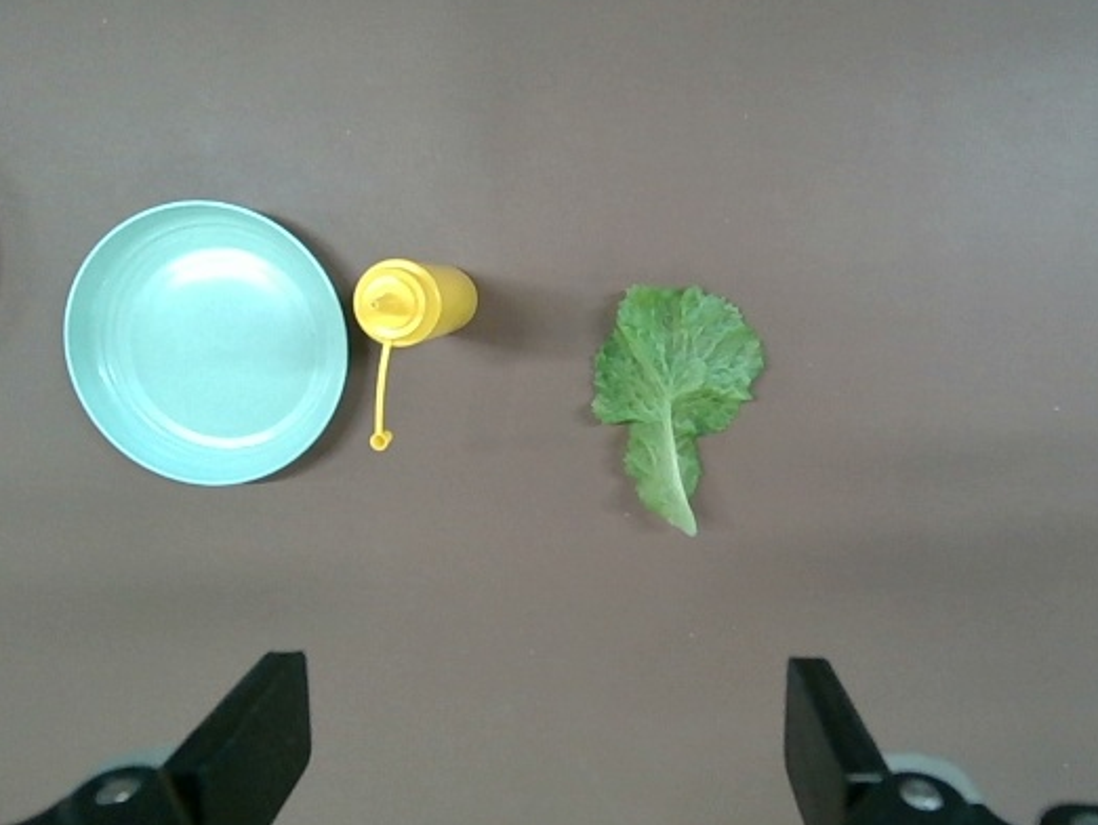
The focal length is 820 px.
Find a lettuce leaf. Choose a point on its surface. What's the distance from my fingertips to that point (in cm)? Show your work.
Where the fingertips would meet: at (555, 676), depth ≈ 16.4 cm
Lettuce leaf: at (680, 356), depth ≈ 56.6 cm
Forward = object depth - fingertip depth = 56.6 - 16.4 = 40.2 cm
Right of the fingertips ≈ 6.1 cm
Down from the fingertips ≈ -7.6 cm
Straight-line distance = √(forward² + right² + down²) = √(40.2² + 6.1² + (-7.6)²) = 41.4 cm
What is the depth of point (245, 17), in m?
0.56
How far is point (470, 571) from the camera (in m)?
0.61
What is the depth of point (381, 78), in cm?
56.2
